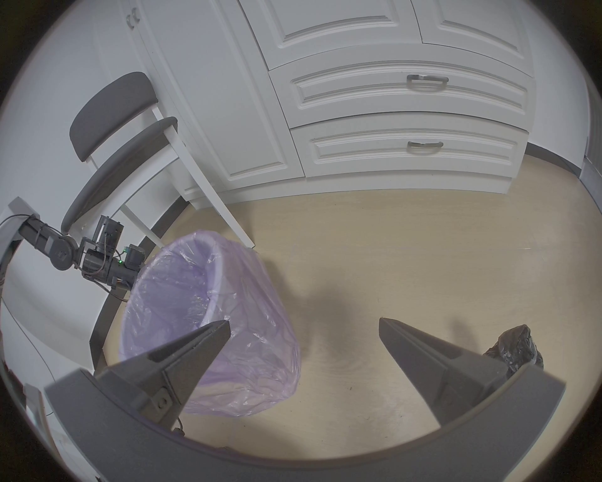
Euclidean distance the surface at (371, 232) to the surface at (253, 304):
370 mm.
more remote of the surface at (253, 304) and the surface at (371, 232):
The surface at (371, 232).
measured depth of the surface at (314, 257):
442 mm.
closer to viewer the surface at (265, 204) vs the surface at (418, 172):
The surface at (418, 172).
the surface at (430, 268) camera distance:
315 mm.
